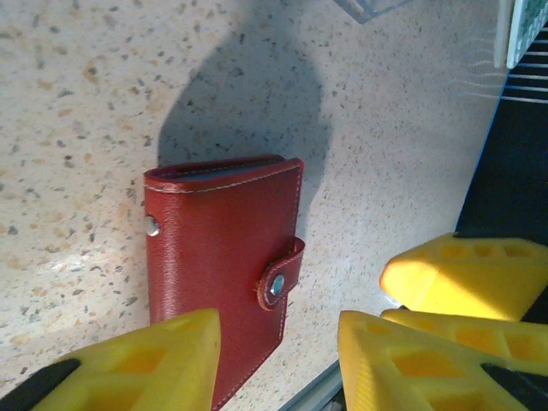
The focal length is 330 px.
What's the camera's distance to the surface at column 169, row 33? It's about 4 in away.
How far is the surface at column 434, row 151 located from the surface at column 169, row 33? Roughly 13 in in a straight line.
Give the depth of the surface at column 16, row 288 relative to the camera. Depth: 4 in.
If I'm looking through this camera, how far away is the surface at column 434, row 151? Close to 14 in.
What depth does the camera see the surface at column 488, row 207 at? It's about 23 in away.
